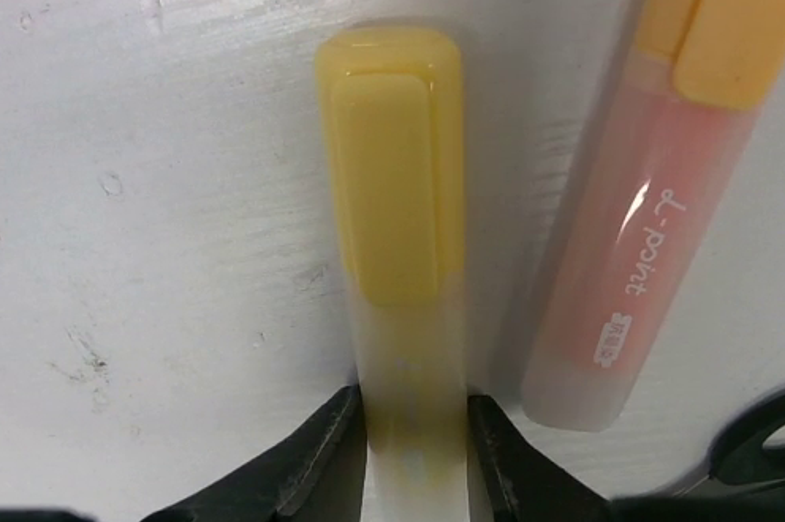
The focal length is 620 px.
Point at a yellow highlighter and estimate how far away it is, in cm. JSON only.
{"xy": [390, 81], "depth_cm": 8.8}
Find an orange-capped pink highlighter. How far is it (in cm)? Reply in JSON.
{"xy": [727, 5], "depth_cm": 8.7}
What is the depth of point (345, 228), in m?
0.10
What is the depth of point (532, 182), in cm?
11.6
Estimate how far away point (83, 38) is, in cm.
10.3
